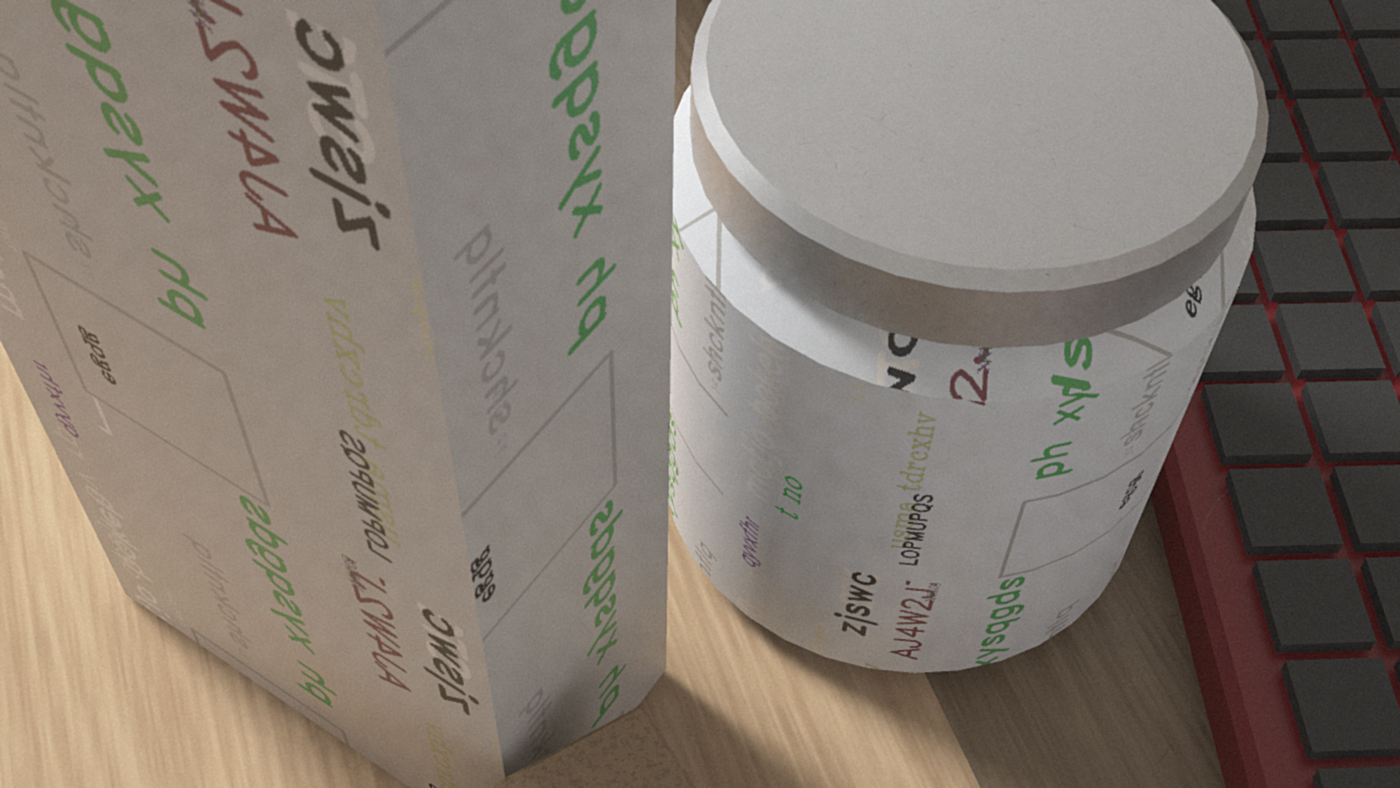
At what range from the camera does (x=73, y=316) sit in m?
0.210

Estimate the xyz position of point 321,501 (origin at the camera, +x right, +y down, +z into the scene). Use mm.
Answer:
(-47, 13, 204)

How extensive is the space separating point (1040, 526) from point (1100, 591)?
0.152 ft

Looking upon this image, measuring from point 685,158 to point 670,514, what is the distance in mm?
84

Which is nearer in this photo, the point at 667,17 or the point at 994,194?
the point at 667,17

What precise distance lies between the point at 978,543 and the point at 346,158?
13.2cm

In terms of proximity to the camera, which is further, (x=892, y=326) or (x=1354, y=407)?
(x=1354, y=407)

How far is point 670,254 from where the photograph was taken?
0.199 metres

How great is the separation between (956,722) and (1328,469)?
0.272ft

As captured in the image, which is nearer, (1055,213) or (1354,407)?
(1055,213)

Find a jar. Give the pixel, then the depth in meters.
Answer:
(945,304), 0.208 meters

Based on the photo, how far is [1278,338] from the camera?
315 mm

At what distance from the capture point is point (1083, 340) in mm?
218

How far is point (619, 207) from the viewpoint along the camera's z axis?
0.180m

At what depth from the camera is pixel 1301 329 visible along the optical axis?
31.3 cm

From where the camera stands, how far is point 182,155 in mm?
162

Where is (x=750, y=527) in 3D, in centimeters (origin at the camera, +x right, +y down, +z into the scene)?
(0.8, 2.1, 26.3)

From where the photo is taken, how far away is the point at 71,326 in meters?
0.213
